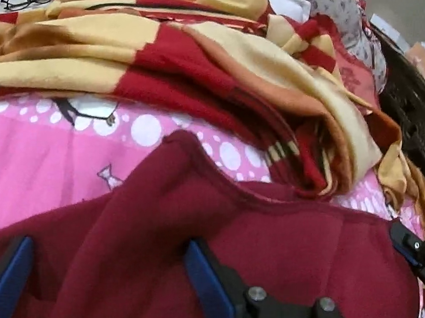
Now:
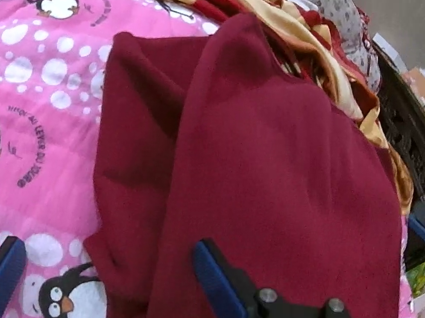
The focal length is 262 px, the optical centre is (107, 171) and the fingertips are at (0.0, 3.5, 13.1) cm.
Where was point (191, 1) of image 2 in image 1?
[110, 86]
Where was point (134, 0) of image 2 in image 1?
[19, 115]
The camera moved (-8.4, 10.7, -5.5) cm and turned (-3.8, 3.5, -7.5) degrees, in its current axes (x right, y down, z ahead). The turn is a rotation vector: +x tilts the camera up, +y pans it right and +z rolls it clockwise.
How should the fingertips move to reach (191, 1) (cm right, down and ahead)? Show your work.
In image 1: (110, 86)
Lens distortion: too large to triangulate
Depth ≈ 21.1 cm
Right of the camera ≈ 8.4 cm
Down from the camera ≈ -17.1 cm
From the fingertips = (right, down, depth) - fingertips = (8.4, -17.1, 21.1) - (0.0, 3.5, 13.1) = (8.4, -20.6, 8.0) cm
Between the fingers? no
